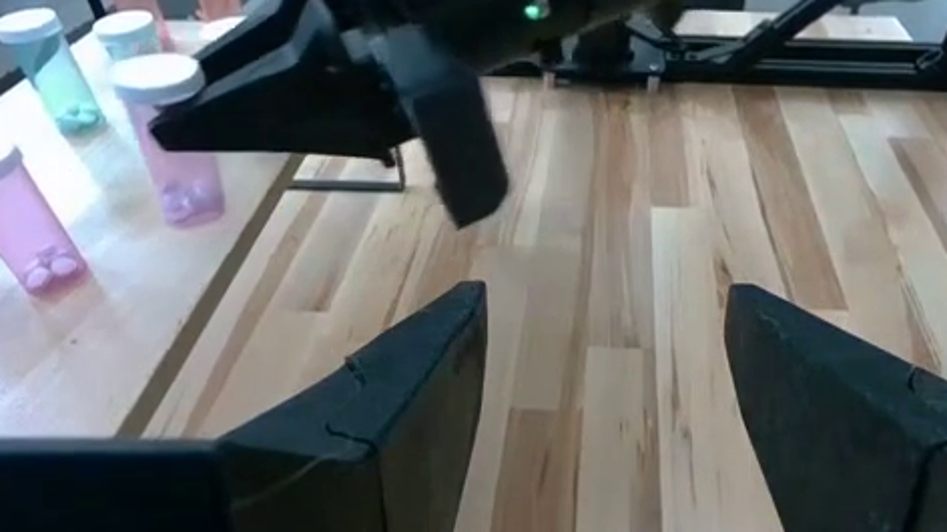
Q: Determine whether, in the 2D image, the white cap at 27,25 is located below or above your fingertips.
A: In the 2D image, the white cap at 27,25 is above the fingertips.
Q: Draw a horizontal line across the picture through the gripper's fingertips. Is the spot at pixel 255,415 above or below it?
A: In the picture, the spot at pixel 255,415 is below the gripper's fingertips.
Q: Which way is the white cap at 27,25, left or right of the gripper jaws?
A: To center on the white cap at 27,25, the arm must translate left.
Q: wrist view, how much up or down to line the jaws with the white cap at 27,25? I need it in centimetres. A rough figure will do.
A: The up/down offset of the white cap at 27,25 from the tool axis, in the gripper frame, is 3 centimeters up.
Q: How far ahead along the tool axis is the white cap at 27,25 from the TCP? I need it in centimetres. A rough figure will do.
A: The along-axis distance from the fingertips to the white cap at 27,25 works out to 24 centimeters.
